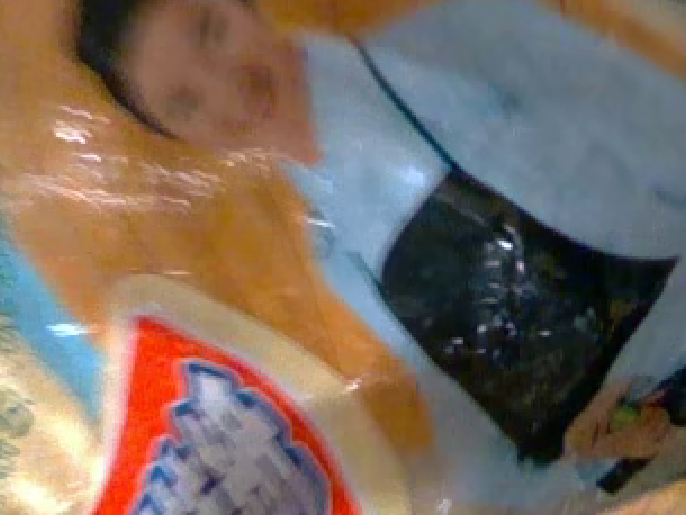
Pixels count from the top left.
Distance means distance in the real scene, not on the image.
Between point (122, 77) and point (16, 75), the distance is 14 millimetres.
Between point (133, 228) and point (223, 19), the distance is 26 millimetres.
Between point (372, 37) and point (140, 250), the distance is 37 millimetres.
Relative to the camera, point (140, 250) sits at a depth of 88 millimetres.
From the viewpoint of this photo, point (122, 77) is 79 millimetres away.
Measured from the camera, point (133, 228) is 86 millimetres away.
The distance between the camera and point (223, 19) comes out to 75 millimetres.
